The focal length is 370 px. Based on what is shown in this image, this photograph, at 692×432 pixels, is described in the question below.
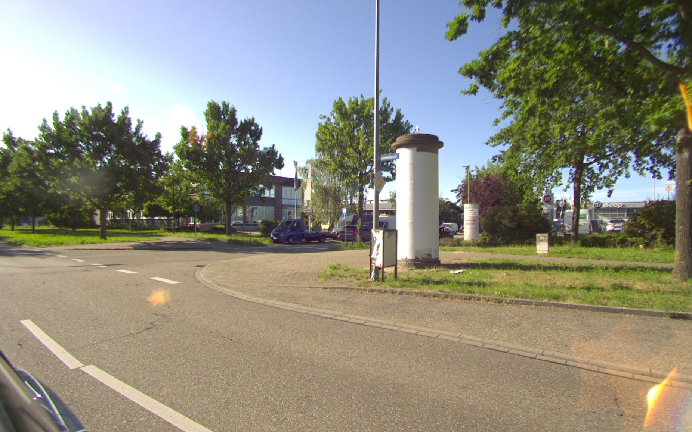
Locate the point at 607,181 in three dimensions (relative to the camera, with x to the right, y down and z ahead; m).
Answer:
(12.15, -1.55, 17.38)

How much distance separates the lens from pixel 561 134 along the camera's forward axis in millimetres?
14489

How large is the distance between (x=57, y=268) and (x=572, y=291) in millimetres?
16508

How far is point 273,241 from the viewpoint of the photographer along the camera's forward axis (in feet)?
102

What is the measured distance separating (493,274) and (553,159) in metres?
8.97

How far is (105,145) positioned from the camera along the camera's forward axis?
27514 millimetres

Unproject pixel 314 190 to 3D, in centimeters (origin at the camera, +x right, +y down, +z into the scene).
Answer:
(-378, -301, 4410)

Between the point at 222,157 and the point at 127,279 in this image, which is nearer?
the point at 127,279

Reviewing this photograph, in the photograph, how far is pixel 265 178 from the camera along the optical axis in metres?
34.1

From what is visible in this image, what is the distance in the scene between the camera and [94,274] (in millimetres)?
12154

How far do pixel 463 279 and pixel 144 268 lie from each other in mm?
11550

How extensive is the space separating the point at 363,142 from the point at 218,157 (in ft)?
60.3

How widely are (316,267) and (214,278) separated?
3.45 metres

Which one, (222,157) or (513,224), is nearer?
(513,224)

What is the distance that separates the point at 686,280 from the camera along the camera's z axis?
25.7ft

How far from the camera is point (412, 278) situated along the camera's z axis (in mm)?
9839

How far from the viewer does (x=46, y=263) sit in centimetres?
1558

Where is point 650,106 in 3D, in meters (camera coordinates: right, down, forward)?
(6.32, -2.21, 7.76)

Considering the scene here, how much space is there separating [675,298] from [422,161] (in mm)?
6675

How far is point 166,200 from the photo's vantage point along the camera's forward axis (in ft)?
131

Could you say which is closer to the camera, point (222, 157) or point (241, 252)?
point (241, 252)

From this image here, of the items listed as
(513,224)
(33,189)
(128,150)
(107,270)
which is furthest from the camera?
(33,189)

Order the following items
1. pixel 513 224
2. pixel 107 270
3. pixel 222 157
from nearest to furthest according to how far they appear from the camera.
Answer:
pixel 107 270
pixel 513 224
pixel 222 157
